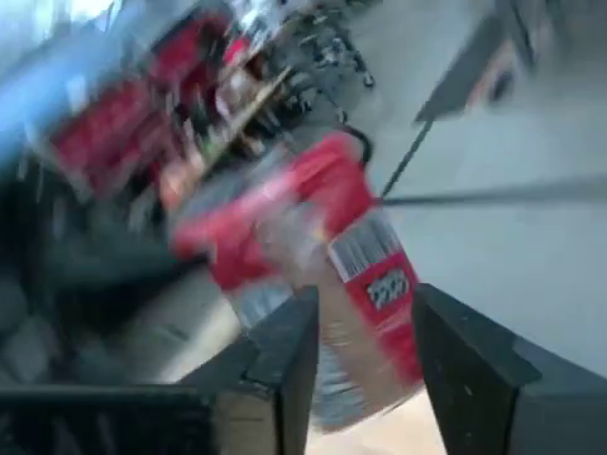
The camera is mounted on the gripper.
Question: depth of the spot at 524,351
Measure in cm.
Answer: 6.6 cm.

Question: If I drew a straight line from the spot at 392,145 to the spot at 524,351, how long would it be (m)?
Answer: Around 2.912 m.

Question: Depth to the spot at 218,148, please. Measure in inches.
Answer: 124.5 in.

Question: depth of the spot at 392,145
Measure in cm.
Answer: It's roughly 285.4 cm from the lens.

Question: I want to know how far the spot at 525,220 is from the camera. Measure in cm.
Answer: Estimated at 165.7 cm.

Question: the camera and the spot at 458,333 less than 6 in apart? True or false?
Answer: true

